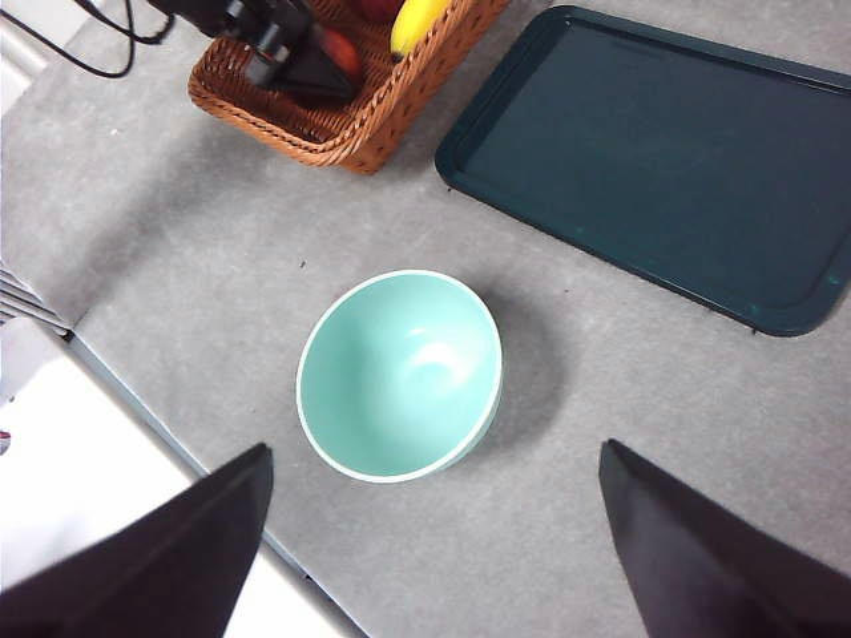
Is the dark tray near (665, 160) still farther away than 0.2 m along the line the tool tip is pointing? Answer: Yes.
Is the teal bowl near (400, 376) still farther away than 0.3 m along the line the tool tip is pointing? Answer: No.
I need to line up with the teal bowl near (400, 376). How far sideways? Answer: From here, 0.023 m to the left.
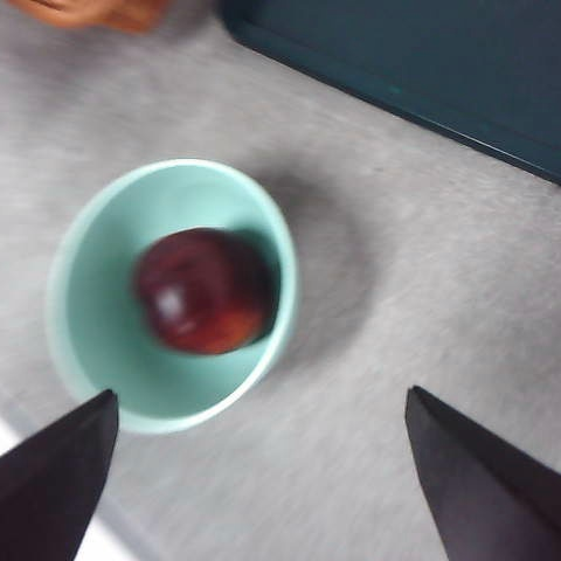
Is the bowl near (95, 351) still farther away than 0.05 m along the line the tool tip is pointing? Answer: Yes.
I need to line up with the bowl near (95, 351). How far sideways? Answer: From here, 0.084 m to the left.
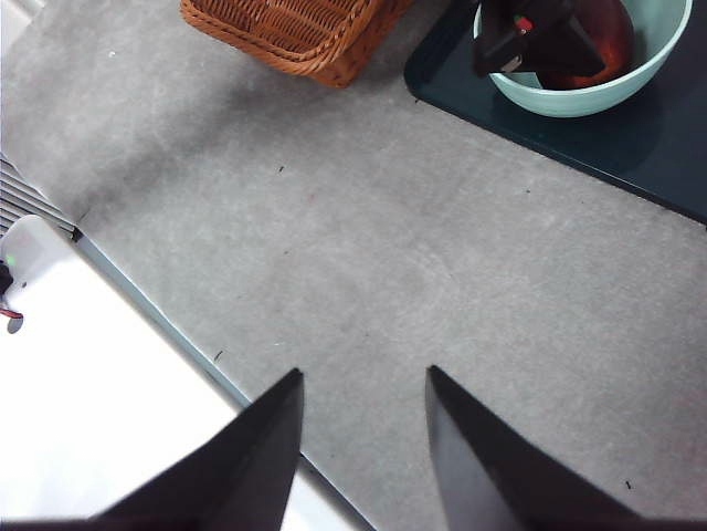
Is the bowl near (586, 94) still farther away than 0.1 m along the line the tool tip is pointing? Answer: Yes.
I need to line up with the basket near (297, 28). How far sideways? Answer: From here, 0.058 m to the left.
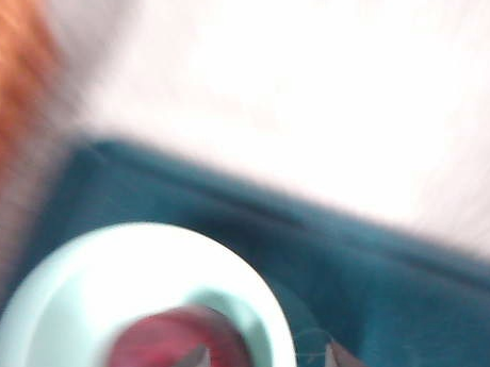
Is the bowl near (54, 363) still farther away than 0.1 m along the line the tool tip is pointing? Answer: No.
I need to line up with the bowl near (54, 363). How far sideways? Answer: From here, 0.096 m to the left.
